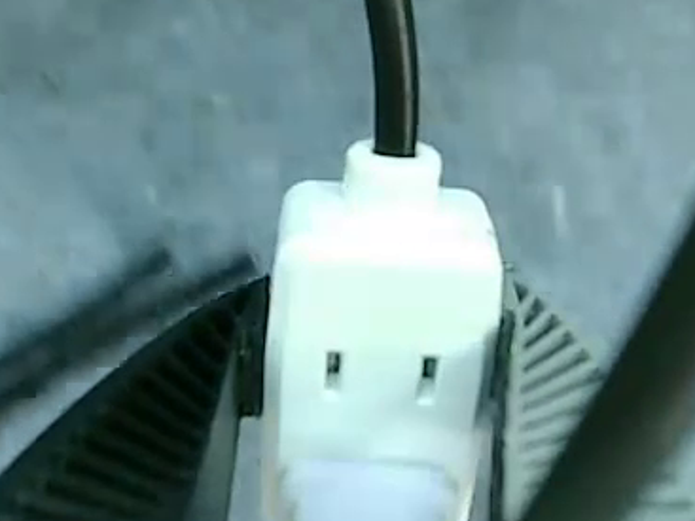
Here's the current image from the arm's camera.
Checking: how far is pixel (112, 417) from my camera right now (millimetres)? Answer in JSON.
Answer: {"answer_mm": 100}
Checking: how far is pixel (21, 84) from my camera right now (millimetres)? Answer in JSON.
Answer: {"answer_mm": 161}
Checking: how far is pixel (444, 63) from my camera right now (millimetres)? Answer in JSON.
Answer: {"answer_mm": 162}
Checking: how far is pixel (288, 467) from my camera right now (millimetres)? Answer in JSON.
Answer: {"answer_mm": 118}
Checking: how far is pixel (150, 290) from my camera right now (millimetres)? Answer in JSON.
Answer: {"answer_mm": 175}
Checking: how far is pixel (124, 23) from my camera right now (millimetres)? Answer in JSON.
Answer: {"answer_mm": 158}
